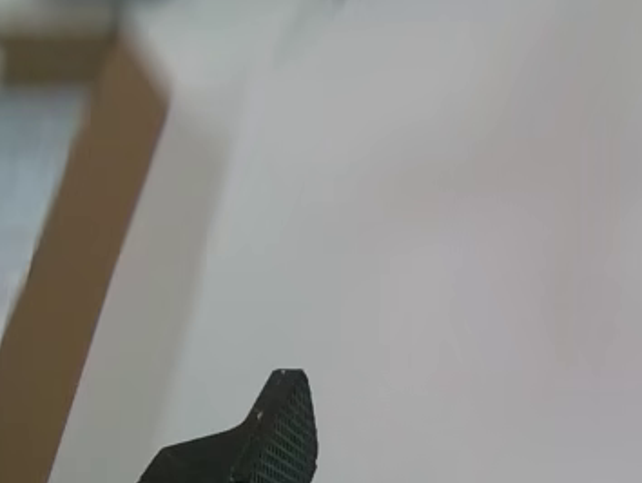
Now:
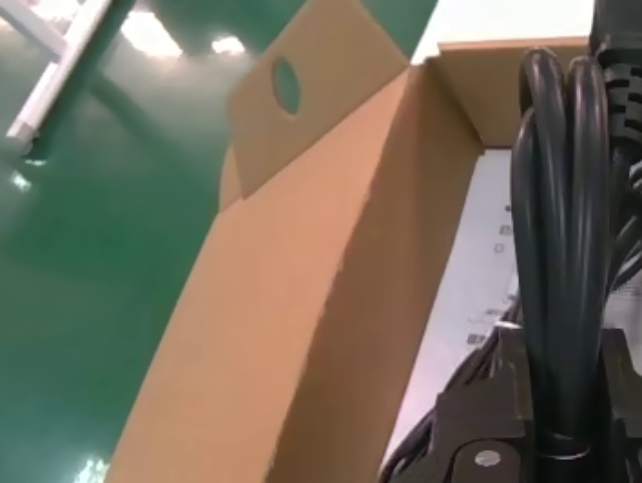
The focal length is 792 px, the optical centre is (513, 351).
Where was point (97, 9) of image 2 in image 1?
out of view
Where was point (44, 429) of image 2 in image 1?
out of view
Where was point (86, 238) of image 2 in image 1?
out of view
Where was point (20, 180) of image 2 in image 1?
out of view
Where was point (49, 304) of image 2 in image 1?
out of view
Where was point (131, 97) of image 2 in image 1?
out of view
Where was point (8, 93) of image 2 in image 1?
out of view
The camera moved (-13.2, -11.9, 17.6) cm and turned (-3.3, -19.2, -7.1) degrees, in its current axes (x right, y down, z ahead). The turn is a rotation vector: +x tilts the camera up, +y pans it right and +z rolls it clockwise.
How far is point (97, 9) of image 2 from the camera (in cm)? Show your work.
In image 1: out of view, so can't triangulate
Depth by eye ≈ 167.5 cm
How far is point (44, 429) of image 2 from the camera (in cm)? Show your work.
In image 1: out of view, so can't triangulate
Depth by eye ≈ 131.3 cm
